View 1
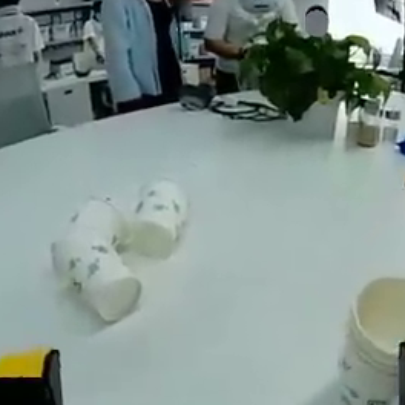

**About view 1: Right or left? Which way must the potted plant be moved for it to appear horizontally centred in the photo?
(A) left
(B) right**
A

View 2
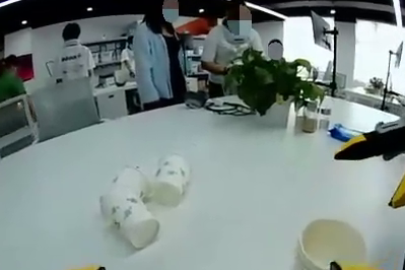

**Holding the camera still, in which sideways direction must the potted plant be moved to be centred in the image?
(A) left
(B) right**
A

